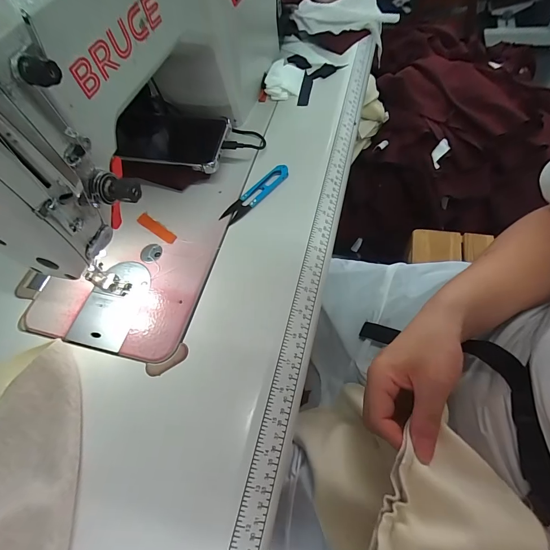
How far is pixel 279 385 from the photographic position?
11.55 inches

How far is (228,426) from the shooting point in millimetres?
278

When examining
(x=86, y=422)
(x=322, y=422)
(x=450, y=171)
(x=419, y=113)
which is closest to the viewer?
(x=86, y=422)

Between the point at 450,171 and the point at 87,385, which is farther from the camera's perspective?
the point at 450,171

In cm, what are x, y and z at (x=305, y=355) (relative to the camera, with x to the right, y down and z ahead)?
(2.9, 7.7, 31.7)

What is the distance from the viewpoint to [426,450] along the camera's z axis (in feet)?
0.87

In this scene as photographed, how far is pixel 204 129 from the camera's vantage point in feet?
1.45

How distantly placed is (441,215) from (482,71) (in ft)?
1.25

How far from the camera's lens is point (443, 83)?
0.79 m

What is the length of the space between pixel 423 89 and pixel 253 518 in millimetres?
897

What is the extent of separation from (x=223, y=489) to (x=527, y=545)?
0.22 meters

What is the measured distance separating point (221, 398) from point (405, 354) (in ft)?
0.55

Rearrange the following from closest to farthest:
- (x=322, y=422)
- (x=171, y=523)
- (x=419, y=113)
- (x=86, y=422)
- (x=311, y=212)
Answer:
(x=171, y=523)
(x=86, y=422)
(x=311, y=212)
(x=322, y=422)
(x=419, y=113)

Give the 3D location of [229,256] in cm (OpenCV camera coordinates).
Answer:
(-4.9, -2.0, 35.7)

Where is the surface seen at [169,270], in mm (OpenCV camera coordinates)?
(-115, -5, 359)

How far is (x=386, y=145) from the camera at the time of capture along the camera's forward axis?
2.425 feet

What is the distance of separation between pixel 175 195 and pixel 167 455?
0.29 metres

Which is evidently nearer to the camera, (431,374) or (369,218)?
(431,374)

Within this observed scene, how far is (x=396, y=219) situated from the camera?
2.674 feet

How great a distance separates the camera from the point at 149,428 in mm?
278

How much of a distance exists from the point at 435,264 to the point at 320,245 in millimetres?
210

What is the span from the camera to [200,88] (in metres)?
0.43

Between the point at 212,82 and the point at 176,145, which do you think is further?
the point at 176,145
